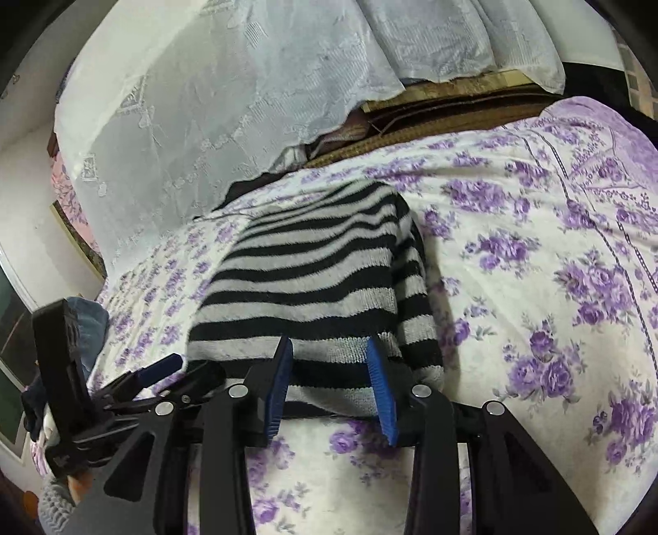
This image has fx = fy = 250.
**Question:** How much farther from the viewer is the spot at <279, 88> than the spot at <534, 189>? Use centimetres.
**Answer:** 28.1 centimetres

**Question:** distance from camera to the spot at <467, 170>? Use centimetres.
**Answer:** 23.1 centimetres

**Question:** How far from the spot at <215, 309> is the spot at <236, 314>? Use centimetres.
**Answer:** 2.4 centimetres

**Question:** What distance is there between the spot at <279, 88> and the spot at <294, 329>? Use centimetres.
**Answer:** 58.6 centimetres

